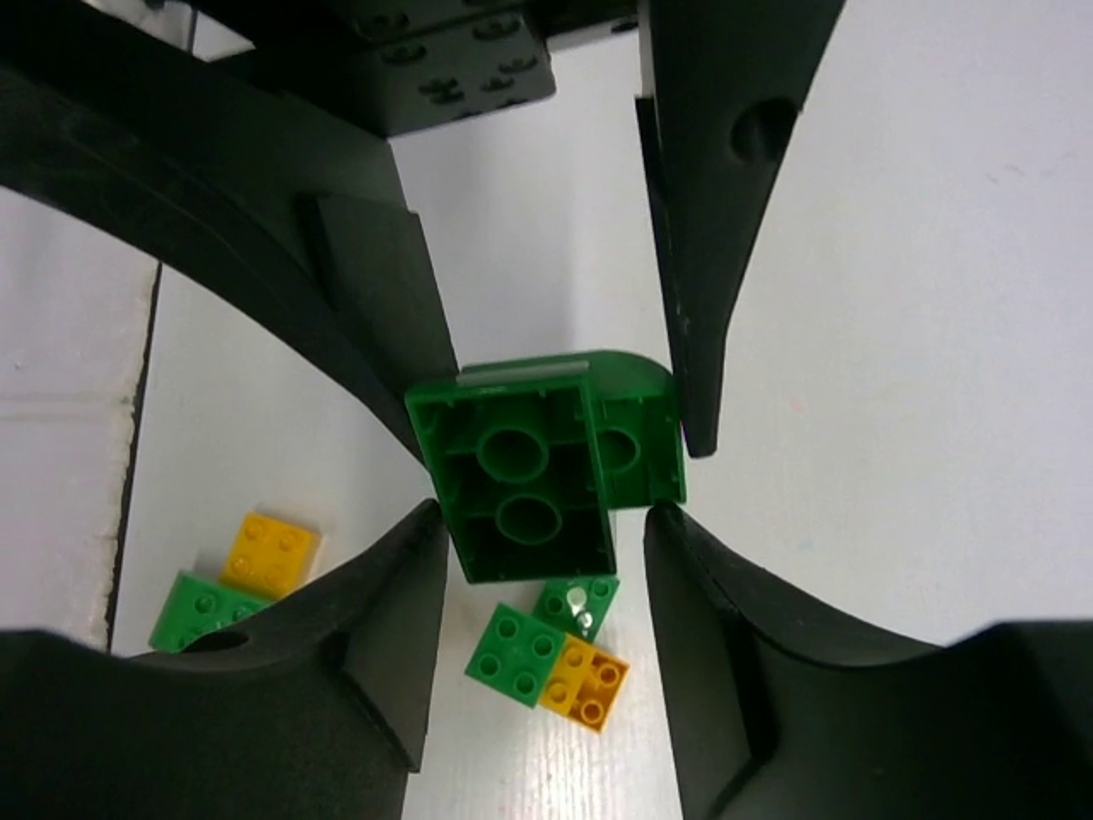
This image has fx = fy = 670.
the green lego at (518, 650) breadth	3.0 centimetres
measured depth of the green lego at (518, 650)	26.7 centimetres
